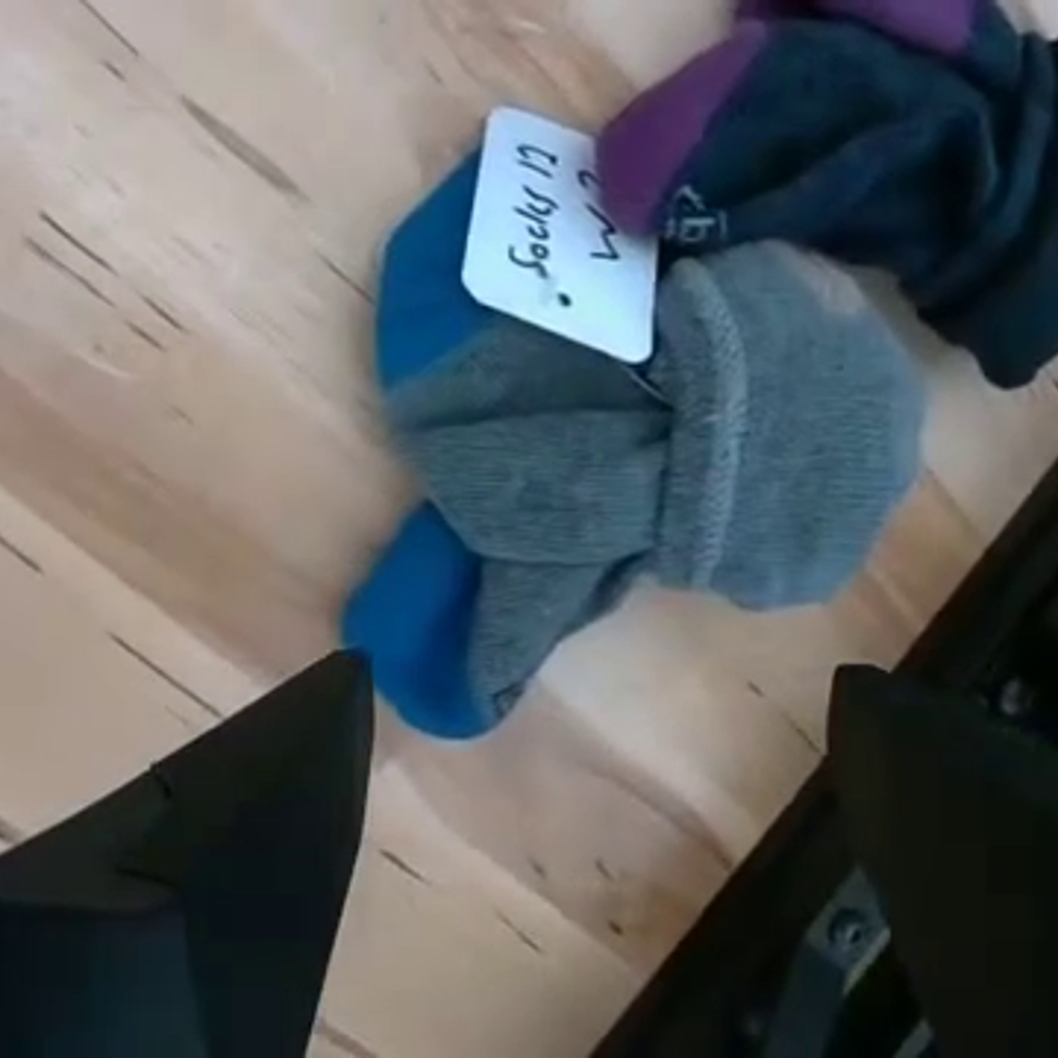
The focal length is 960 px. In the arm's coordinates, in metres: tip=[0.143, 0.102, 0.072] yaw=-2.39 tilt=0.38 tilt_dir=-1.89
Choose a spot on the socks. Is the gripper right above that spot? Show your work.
Socks: at (1000, 221)
Where the gripper would land: (451, 572)
Gap right in the picture: about 0.105 m
Gap up in the picture: about 0.064 m
Picture right, in the arm's axes = (cos(yaw), sin(yaw)) = (cos(-2.39), sin(-2.39)) = (-0.731, -0.683)
Picture up, in the arm's axes = (-sin(yaw), cos(yaw)) = (0.683, -0.731)
Move = gap right * picture right + gap up * picture up = 0.105 * (-0.731, -0.683) + 0.064 * (0.683, -0.731) = (-0.033, -0.118) m
Goal = tip + move = (0.143, 0.102) + (-0.033, -0.118) = (0.110, -0.016) m
Length of the move = sqrt((-0.033)^2 + (-0.118)^2) = 0.123 m
Lined up (within 0.02 m)? 0.123 >= 0.02, so no
